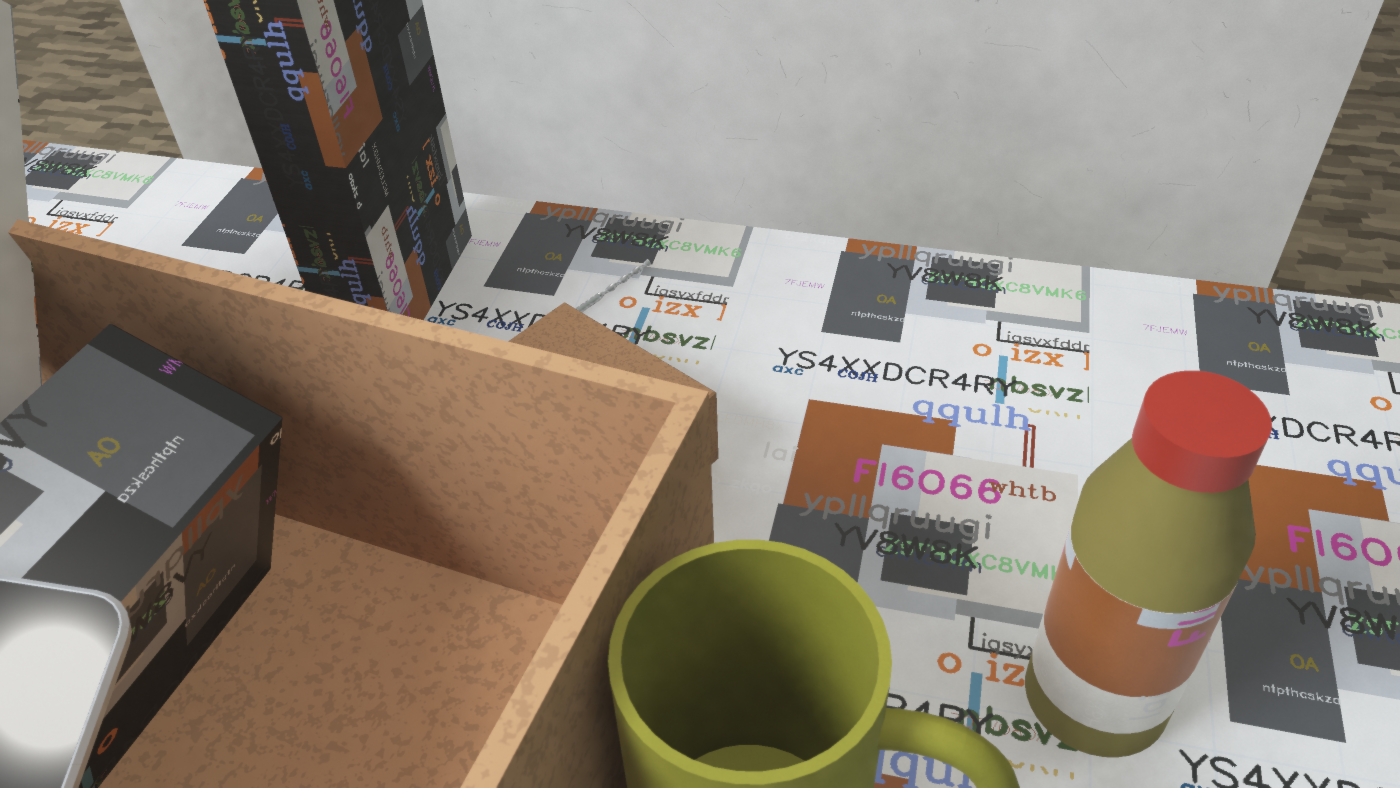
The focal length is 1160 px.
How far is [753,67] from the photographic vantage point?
0.80 metres

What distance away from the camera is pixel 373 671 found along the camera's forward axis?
391 millimetres

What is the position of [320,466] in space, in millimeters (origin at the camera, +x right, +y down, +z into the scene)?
(-132, 25, 404)

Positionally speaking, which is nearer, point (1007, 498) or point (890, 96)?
point (1007, 498)

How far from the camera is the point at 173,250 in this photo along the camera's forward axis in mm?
566

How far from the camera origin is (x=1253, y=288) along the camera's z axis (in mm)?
520

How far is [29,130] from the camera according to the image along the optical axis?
2144 millimetres

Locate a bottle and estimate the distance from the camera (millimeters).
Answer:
(1148, 566), 301 millimeters

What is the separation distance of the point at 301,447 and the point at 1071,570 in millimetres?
254

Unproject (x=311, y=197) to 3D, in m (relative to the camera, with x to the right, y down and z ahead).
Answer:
(-0.150, -0.076, 0.449)

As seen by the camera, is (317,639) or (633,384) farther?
(317,639)

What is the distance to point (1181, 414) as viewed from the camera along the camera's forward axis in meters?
0.29

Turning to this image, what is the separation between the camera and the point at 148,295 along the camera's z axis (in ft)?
1.22

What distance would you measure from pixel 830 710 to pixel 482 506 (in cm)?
13.2

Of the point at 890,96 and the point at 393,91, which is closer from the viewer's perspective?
the point at 393,91

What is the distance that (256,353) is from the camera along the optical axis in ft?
1.22

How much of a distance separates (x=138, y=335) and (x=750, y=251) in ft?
0.89

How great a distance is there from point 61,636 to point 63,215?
38.3 cm
